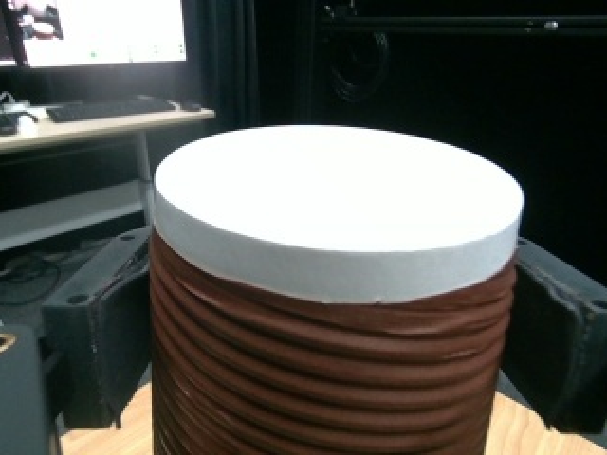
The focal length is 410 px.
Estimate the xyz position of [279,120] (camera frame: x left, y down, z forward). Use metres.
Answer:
(0.096, -0.425, 1.633)

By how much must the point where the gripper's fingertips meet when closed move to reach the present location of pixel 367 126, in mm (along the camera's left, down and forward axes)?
(-215, -357, 1321)

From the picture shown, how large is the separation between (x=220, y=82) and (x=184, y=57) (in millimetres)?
186

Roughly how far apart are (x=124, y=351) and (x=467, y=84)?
125.0cm

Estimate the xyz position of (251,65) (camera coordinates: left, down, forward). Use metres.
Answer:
(0.214, -0.662, 1.668)

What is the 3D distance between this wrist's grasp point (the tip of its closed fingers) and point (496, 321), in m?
0.054

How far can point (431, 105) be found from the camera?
1247mm

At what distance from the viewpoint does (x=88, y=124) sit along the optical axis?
1.314 meters

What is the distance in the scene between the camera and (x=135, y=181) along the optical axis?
1.834m

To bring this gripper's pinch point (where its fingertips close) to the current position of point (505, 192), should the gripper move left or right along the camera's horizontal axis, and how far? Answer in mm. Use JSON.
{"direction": "right", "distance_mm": 33}

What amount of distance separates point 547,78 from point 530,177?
0.790ft

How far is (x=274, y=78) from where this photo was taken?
158.3 centimetres

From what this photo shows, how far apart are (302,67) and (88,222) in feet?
3.640

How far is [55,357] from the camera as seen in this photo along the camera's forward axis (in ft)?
0.210

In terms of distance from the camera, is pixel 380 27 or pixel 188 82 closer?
pixel 380 27

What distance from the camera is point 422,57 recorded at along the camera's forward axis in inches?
48.40

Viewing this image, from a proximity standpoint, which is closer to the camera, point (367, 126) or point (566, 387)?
point (566, 387)

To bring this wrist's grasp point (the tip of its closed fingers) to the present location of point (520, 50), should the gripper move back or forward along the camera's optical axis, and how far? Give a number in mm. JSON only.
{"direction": "forward", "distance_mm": 916}

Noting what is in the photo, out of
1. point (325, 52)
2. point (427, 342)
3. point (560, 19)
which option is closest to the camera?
point (427, 342)

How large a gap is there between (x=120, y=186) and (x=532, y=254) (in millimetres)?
1898

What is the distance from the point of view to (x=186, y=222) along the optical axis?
60 millimetres

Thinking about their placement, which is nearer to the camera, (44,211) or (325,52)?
(325,52)

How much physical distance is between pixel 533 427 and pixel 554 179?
76.4 cm

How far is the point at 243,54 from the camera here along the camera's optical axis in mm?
1664

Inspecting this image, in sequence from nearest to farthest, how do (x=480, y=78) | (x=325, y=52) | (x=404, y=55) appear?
(x=480, y=78) → (x=404, y=55) → (x=325, y=52)

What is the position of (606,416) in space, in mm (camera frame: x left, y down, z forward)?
(-52, 33, 74)

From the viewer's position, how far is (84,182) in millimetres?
1732
